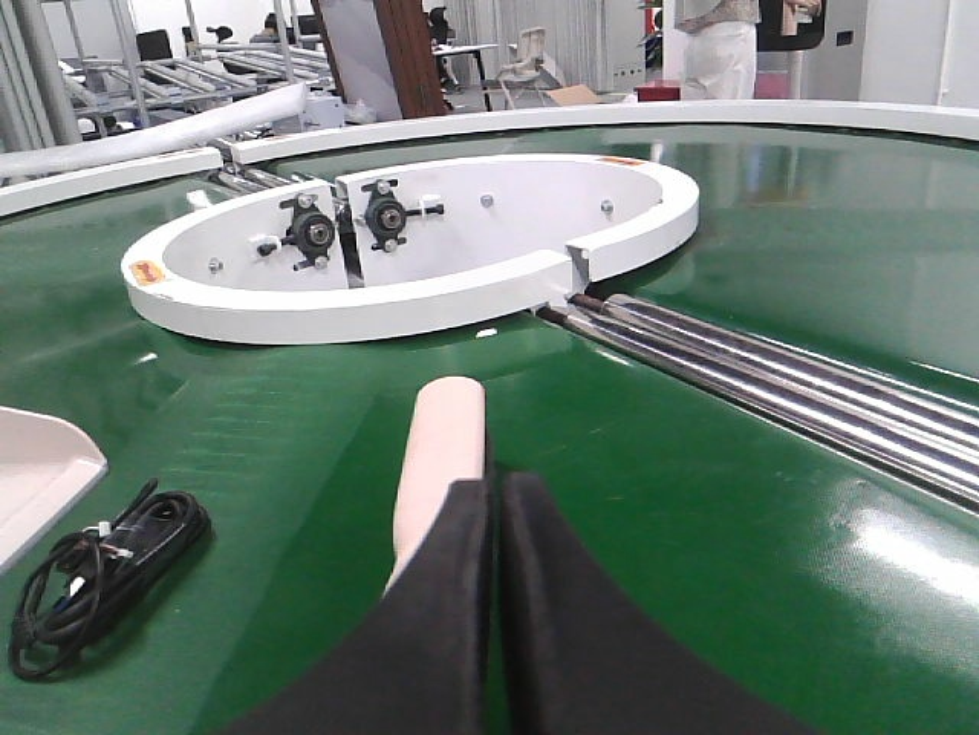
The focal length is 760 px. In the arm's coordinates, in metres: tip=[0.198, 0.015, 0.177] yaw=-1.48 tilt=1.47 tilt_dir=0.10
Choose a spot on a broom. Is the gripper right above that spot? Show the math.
Broom: pixel (441, 461)
Spot straight below the gripper: below the picture
Gap right in the picture: about -0.030 m
Gap up in the picture: about 0.192 m
Picture right, in the arm's axes = (cos(yaw), sin(yaw)) = (cos(-1.48), sin(-1.48)) = (0.091, -0.996)
Picture up, in the arm's axes = (-sin(yaw), cos(yaw)) = (0.996, 0.091)
Move = gap right * picture right + gap up * picture up = -0.030 * (0.091, -0.996) + 0.192 * (0.996, 0.091) = (0.189, 0.047) m
Target = tip + move = (0.198, 0.015) + (0.189, 0.047) = (0.387, 0.062) m
Distance to move = sqrt(0.189^2 + 0.047^2) = 0.195 m
Lined up (within 0.02 m)? 0.195 >= 0.02, so no
